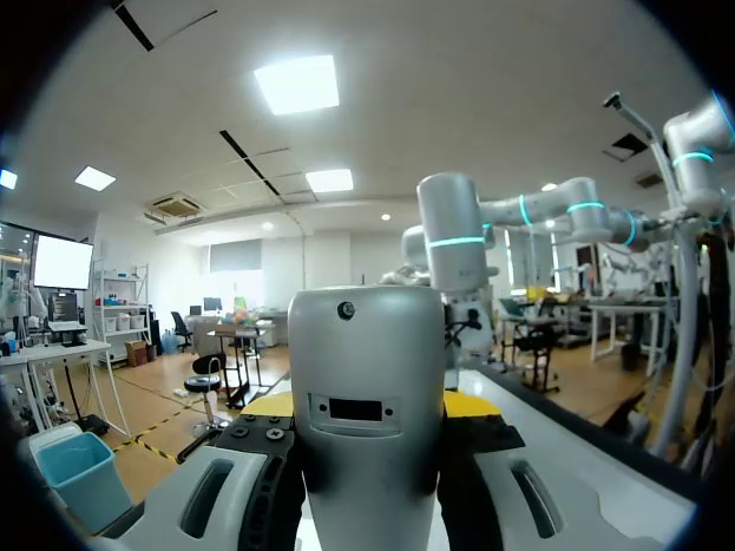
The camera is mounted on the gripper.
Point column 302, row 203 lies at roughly 3.98 metres from the camera.
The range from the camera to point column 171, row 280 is 4.14 metres.
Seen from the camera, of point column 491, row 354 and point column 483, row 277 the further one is point column 491, row 354.
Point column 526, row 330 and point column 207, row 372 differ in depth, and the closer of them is point column 207, row 372.
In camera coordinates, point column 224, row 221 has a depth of 3.95 metres.
